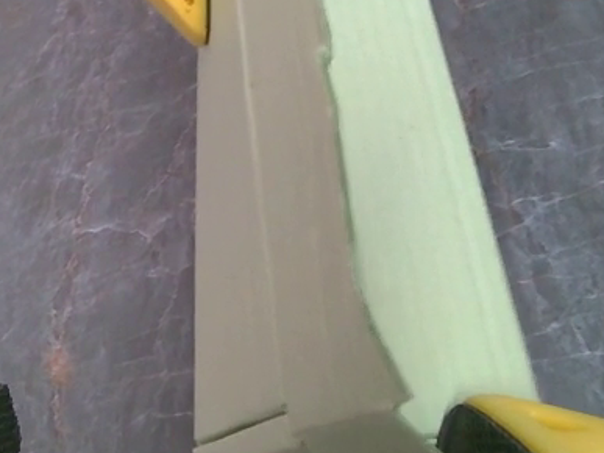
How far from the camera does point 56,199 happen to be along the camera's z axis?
287mm

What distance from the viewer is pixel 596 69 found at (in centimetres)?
22.6

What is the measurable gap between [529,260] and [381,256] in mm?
116

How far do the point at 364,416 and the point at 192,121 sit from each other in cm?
21.9

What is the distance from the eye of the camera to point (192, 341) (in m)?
0.223

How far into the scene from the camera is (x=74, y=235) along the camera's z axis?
27.1 centimetres

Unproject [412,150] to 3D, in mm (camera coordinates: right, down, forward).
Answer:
(19, -13, 108)

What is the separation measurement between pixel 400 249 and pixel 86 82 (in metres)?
0.279

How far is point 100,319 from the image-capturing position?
24.1cm

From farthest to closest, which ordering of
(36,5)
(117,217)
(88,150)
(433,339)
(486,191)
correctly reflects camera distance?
(36,5), (88,150), (117,217), (486,191), (433,339)

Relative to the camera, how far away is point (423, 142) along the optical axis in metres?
0.110

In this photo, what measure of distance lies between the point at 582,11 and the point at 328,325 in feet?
0.664

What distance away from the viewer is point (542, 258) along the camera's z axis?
198 mm

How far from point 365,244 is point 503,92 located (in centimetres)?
15.9

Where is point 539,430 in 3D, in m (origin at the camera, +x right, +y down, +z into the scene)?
(0.029, 0.025, 0.080)

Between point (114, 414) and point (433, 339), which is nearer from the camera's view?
point (433, 339)

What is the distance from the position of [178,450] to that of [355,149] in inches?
5.58

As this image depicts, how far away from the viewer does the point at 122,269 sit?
0.251 m

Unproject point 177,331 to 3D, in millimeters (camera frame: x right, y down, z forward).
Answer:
(-47, 39, 227)

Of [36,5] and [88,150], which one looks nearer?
[88,150]

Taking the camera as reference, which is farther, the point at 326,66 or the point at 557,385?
the point at 557,385

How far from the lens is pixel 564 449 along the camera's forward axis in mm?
76

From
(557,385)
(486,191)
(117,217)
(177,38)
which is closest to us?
(557,385)
